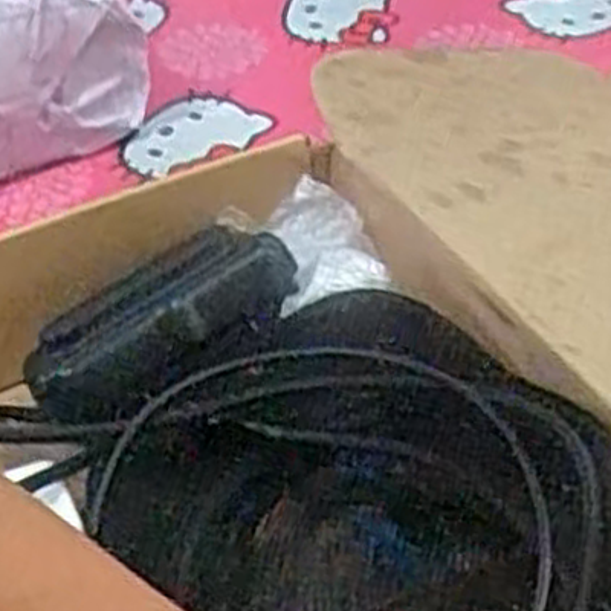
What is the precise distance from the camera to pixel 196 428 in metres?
0.419

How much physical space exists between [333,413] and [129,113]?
0.868ft

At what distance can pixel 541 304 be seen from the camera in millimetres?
415

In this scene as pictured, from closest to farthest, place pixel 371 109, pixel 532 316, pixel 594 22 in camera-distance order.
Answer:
1. pixel 532 316
2. pixel 371 109
3. pixel 594 22

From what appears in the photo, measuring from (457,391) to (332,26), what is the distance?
36.8 cm

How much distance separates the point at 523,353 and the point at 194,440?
0.400 ft

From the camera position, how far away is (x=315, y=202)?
49.0 cm

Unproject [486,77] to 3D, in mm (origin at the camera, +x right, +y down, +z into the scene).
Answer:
(88, -111, 559)

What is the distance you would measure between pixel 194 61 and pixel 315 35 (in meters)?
0.075

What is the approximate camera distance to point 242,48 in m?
0.694

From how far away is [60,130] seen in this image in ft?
1.935

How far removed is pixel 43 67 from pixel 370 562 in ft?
0.991

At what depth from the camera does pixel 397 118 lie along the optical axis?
52.4 cm

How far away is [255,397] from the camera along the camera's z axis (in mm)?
416

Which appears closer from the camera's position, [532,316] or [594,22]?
[532,316]

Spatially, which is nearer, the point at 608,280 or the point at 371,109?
the point at 608,280

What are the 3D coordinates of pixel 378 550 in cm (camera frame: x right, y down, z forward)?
(2.5, 8.5, 39.8)

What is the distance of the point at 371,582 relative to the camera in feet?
1.303

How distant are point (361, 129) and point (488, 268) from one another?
0.112 meters

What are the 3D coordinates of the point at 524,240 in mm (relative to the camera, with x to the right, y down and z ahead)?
(88, -26, 458)

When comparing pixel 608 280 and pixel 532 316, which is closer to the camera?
pixel 532 316

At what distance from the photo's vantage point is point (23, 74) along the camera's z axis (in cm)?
55.6

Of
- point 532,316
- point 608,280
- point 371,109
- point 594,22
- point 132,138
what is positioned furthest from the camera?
point 594,22
